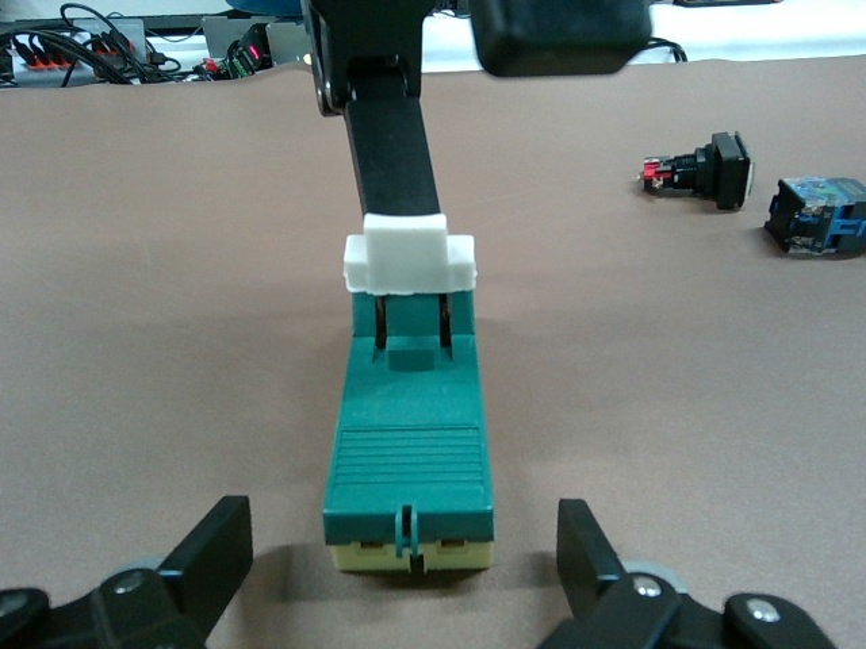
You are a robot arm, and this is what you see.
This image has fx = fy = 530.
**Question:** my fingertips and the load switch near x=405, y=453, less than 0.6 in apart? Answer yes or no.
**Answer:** No.

